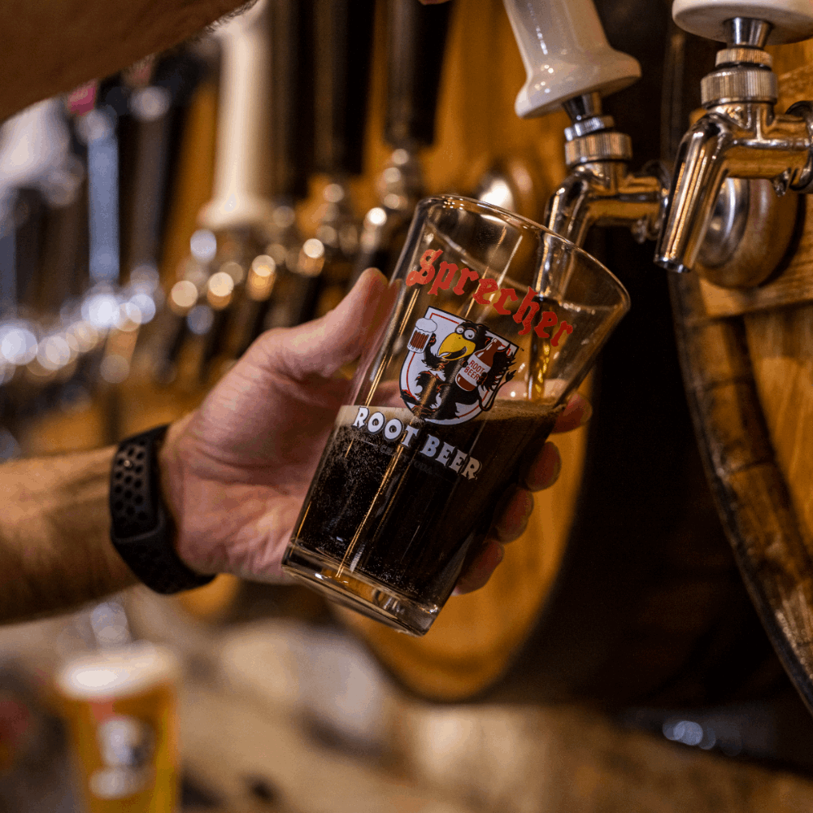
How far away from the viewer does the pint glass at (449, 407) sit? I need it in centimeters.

about 45.9 cm

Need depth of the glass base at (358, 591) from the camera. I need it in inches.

about 18.8 in

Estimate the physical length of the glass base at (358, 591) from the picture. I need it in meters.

about 0.059 m

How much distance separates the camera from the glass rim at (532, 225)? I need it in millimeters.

about 460 mm

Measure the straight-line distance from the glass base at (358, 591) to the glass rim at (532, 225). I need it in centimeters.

about 14.4 cm

